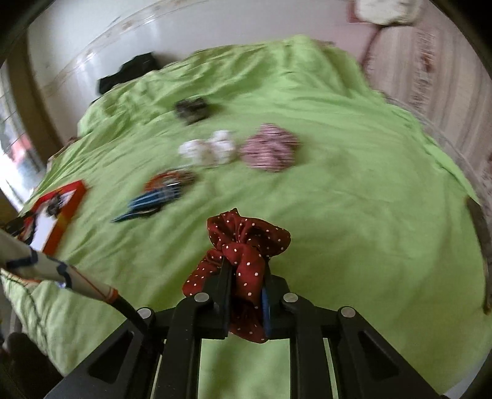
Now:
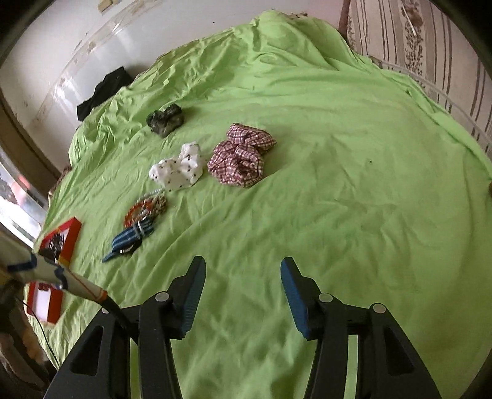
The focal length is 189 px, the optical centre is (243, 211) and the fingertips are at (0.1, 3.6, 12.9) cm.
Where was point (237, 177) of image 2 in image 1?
[269, 162]
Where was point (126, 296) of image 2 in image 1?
[142, 253]
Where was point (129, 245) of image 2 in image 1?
[150, 208]
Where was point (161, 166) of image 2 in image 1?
[195, 143]
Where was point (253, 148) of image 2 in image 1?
[284, 144]
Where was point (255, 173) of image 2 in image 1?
[284, 163]
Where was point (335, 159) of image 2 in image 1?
[345, 164]
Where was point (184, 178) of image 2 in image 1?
[213, 158]
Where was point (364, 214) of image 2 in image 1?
[365, 204]
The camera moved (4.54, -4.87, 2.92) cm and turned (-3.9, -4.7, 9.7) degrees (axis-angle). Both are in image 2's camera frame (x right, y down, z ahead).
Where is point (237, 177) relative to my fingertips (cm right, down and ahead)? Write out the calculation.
Same point in image 1: (269, 162)
Lens distortion: small
With the camera's turn undone = (269, 162) rotated by (3.9, 4.7, -9.7) degrees = (276, 142)
Disparity in x = 276 − 237 = 39 px
Pixels from centre = 276 − 243 = 33 px
Depth = (focal length × move right − pixels from centre × move ahead) / disparity = (189 × 4.54 − 33 × 2.92) / 39 = (858.06 − 96.36) / 39 = 761.7 / 39 = 19.5 cm
Right of the camera = (x − centre x) × depth / focal length = (237 − 243) × 19.5 / 189 = -0.6 cm
Down from the camera = (y − centre y) × depth / focal length = (177 − 211) × 19.5 / 189 = -3.5 cm
From the fingertips = (right, down, depth) − fingertips = (-0.6, -3.5, 19.5) − (0.1, 3.6, 12.9) = (-0.7, -7.1, 6.6) cm
Between the fingers? no
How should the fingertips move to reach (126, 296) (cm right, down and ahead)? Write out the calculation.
Same point in image 1: (142, 253)
Lens distortion: too large to triangulate
Depth ≈ 17.9 cm
Right of the camera ≈ -14.1 cm
Down from the camera ≈ 10.2 cm
From the fingertips = (right, down, depth) − fingertips = (-14.1, 10.2, 17.9) − (0.1, 3.6, 12.9) = (-14.2, 6.6, 5.0) cm
Between the fingers? no
